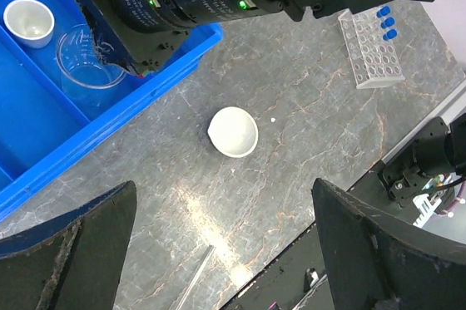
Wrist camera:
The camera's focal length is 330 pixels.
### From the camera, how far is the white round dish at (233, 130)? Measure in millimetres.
about 419 millimetres

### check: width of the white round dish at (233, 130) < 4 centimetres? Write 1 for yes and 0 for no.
0

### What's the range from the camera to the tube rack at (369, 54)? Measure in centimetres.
about 53.2 centimetres

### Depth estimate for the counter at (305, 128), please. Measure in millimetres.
about 483 millimetres

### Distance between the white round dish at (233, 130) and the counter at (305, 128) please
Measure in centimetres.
about 12.6 centimetres

